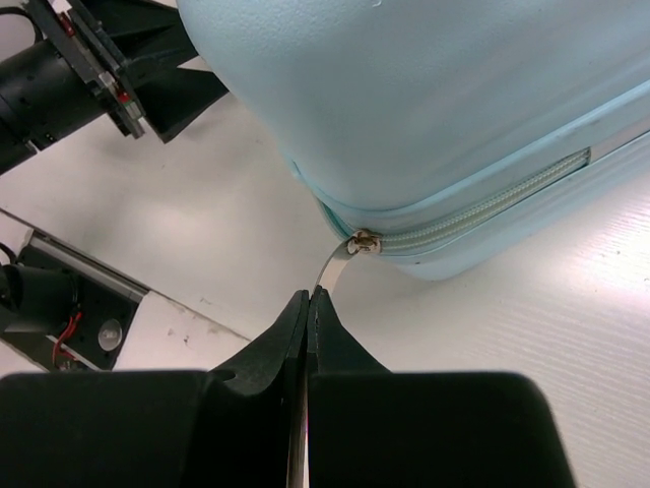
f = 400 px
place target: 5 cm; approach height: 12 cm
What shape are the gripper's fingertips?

Tapered to a point

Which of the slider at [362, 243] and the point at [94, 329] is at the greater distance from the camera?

point at [94, 329]

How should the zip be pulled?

Gently, along its track

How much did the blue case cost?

I can't tell its price from the photo.

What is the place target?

The place target is 5 cm.

